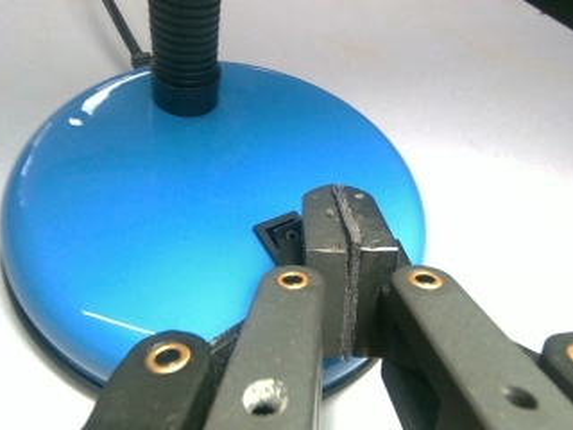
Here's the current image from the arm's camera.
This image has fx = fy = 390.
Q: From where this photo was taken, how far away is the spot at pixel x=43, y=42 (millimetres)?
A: 192
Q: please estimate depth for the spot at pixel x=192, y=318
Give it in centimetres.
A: 9.6
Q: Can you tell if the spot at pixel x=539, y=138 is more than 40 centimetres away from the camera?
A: no
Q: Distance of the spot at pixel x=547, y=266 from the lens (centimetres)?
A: 15.9
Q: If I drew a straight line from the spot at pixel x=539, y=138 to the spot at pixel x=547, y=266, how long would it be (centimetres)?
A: 10.0
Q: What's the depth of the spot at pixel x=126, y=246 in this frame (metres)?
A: 0.104
